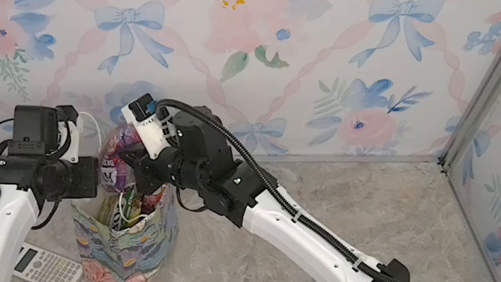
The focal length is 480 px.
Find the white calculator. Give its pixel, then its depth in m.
(58, 273), 0.998 m
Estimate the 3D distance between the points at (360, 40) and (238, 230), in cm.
48.7
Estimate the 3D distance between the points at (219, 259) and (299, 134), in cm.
40.9
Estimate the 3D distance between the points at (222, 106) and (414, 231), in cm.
53.1
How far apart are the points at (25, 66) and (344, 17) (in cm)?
69.0
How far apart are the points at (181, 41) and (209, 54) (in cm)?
6.8
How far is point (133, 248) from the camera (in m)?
0.838
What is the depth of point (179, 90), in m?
1.115
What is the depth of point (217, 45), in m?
1.031
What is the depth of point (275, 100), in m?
1.141
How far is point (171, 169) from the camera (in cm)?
72.8
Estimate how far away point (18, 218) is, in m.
0.546
